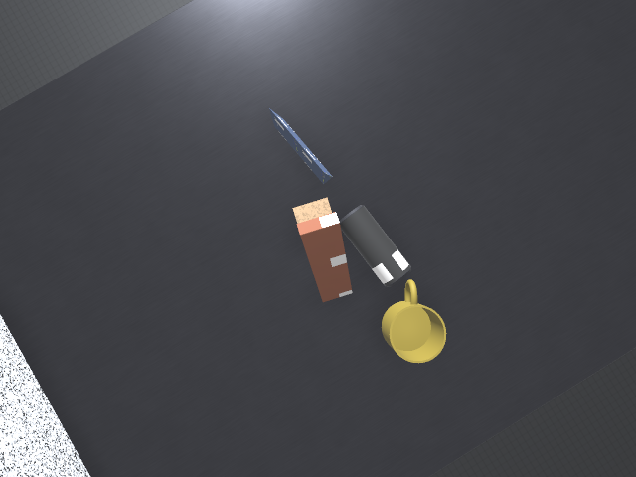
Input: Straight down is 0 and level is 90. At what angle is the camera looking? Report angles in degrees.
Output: 3°
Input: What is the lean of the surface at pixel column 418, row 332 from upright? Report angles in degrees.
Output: 90°
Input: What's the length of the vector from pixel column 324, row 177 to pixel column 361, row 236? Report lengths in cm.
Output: 10.9cm
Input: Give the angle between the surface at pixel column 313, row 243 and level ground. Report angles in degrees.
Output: 62°
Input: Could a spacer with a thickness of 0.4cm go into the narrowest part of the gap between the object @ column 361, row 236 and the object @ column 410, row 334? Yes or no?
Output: yes
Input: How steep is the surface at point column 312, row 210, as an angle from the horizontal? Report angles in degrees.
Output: 0°
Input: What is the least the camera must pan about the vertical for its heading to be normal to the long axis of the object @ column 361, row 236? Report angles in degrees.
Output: 53°
